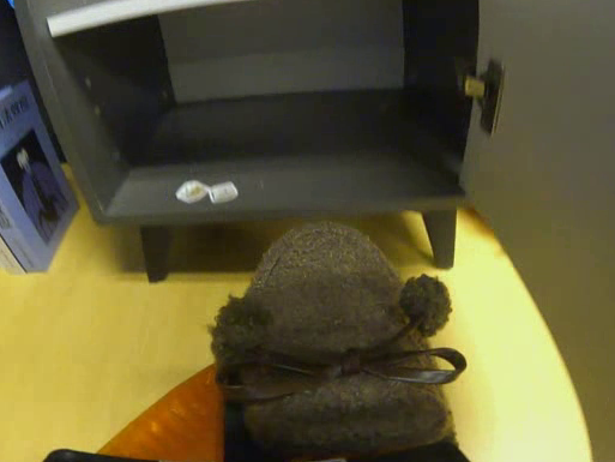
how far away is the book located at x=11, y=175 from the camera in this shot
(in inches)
14.8 in

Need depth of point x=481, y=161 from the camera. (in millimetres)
298 mm

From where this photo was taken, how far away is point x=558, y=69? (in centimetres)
16.9 cm

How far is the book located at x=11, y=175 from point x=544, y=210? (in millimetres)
552 mm

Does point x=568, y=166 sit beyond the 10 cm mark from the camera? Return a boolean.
true

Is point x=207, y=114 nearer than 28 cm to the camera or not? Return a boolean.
false

